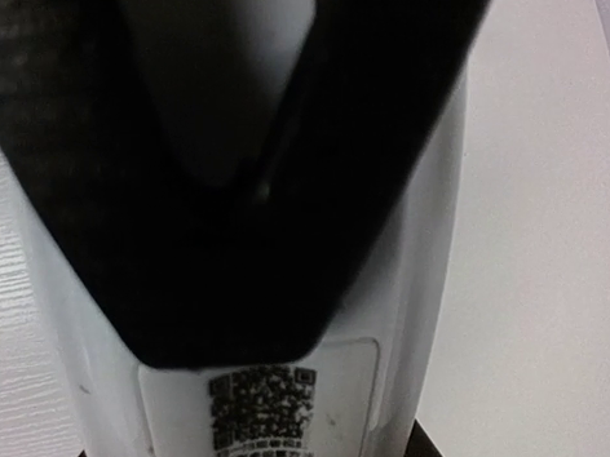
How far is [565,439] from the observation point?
0.424m

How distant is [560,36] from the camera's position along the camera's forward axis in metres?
0.381

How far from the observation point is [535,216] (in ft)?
1.199

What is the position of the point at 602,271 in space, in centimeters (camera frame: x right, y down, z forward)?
(33.6, 5.3, 42.6)

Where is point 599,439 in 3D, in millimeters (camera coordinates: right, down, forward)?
(398, 285, 465)

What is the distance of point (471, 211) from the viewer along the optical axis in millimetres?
330

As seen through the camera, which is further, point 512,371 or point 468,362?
point 512,371

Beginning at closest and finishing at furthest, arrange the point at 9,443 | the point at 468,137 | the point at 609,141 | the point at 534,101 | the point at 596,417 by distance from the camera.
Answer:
the point at 9,443 < the point at 468,137 < the point at 534,101 < the point at 609,141 < the point at 596,417

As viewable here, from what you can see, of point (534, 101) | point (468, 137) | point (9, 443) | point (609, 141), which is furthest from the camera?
point (609, 141)

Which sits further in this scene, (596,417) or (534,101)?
(596,417)

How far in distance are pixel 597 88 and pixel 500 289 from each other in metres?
0.272

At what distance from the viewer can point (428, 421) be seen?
32.7cm

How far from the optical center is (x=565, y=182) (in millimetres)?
385

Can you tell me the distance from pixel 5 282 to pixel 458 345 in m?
0.319

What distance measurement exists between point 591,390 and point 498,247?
0.274m

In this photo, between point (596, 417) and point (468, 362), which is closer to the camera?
point (468, 362)

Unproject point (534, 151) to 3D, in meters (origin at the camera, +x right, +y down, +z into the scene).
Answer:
(0.208, -0.065, 0.362)

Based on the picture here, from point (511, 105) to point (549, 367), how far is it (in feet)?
0.847

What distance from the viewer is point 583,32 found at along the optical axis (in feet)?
1.322

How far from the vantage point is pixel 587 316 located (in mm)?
416

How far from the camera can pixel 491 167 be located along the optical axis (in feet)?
1.110

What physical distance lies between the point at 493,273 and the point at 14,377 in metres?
0.351

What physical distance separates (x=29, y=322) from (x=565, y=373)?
0.486 metres
